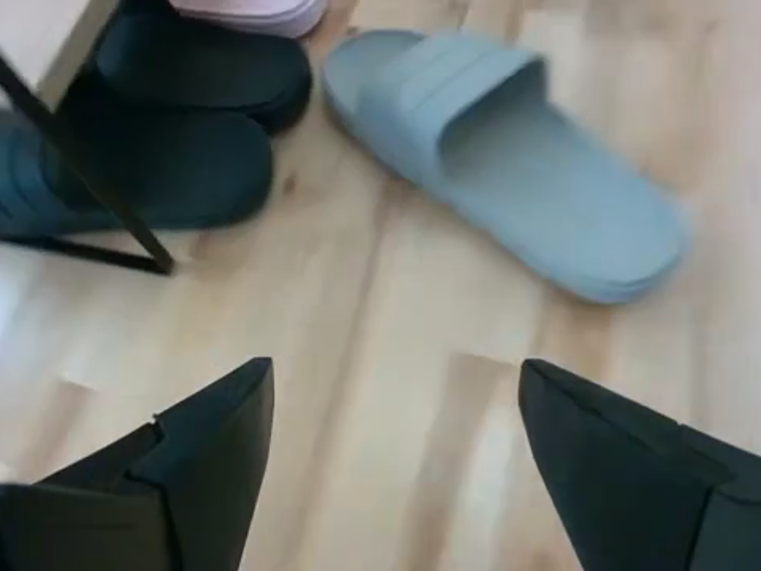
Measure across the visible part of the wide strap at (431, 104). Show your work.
True size ≈ 9.3 cm
Endpoints: (379, 143), (510, 47)
Apparent size = √((510 − 379)² + (143 − 47)²) = 162 px
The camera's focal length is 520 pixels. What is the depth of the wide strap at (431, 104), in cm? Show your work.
Distance from the camera = focal length × true size ÷ apparent size = 520 × 9.3 ÷ 162 = 29.9 cm
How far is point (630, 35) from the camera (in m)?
0.382
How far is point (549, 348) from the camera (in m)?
0.292
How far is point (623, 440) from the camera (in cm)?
7.2
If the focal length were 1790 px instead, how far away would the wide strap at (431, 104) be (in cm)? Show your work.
Distance from the camera = focal length × true size ÷ apparent size = 1790 × 9.3 ÷ 162 = 102.8 cm
